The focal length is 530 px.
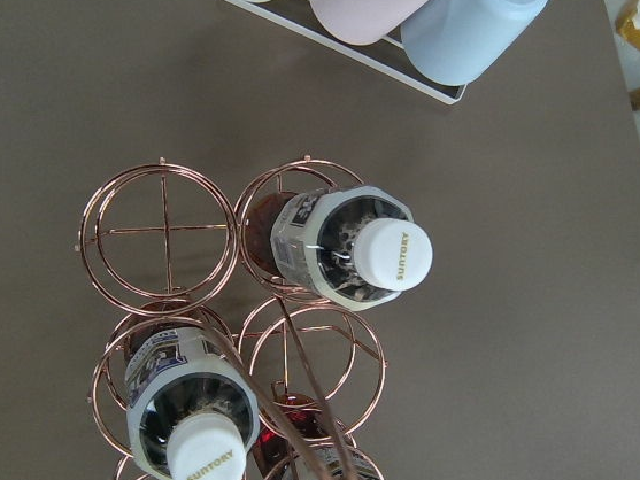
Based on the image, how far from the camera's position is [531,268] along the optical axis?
506 millimetres

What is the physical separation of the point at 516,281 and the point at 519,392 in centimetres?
10.5

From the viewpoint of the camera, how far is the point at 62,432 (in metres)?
0.443

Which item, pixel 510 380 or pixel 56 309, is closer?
pixel 56 309

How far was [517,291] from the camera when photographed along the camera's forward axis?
19.87 inches

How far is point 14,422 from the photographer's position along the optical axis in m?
0.437

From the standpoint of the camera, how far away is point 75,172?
1.435ft

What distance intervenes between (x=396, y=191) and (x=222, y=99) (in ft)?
0.566

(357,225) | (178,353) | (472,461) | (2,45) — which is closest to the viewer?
(357,225)

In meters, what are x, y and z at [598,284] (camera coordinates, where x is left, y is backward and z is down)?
(-0.266, -0.517, 0.042)

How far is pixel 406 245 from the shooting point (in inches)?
10.05

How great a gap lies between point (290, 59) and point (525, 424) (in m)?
0.402

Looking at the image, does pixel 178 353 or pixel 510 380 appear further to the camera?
pixel 510 380

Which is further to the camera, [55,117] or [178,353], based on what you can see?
[55,117]

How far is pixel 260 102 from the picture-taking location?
0.460 meters

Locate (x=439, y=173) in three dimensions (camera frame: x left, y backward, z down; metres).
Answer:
(-0.108, -0.488, -0.060)

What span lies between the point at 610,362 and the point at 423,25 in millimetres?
373

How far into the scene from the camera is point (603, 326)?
1.707 feet

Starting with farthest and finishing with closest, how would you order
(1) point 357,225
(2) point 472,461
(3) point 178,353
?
(2) point 472,461, (3) point 178,353, (1) point 357,225

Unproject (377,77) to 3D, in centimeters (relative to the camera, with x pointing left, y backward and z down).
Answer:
(-5.1, -47.5, -14.4)

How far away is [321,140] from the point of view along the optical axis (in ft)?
1.541

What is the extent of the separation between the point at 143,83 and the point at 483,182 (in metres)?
0.312

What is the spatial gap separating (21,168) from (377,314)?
0.326 metres
